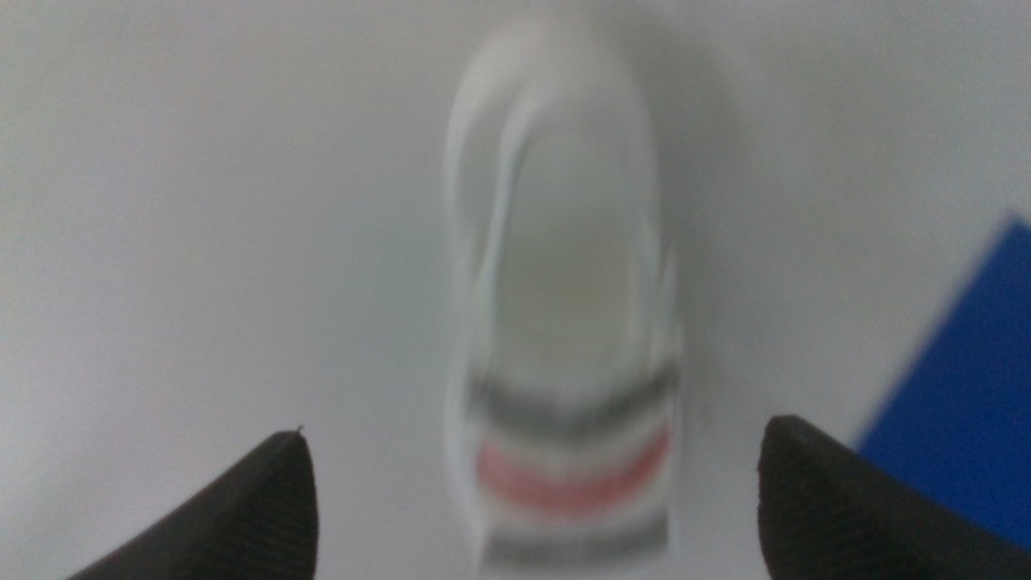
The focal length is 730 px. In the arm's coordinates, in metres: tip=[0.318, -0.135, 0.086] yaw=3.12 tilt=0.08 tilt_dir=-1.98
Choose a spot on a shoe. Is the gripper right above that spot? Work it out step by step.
Shoe: at (563, 305)
Where the gripper would land: (528, 338)
Gap right in the picture ≈ 0.009 m
Gap up in the picture ≈ 0.007 m
Picture right, in the arm's axes = (cos(yaw), sin(yaw)) = (cos(3.12), sin(3.12)) = (-1.000, 0.022)
Picture up, in the arm's axes = (-sin(yaw), cos(yaw)) = (-0.022, -1.000)
Move = gap right × picture right + gap up × picture up = 0.009 × (-1.000, 0.022) + 0.007 × (-0.022, -1.000) = (-0.009, -0.007) m
Goal = tip + move = (0.318, -0.135) + (-0.009, -0.007) = (0.309, -0.142) m
Length of the move = √((-0.009)² + (-0.007)²) = 0.011 m
Lined up (within 0.02 m)? 0.011 < 0.02, so yes
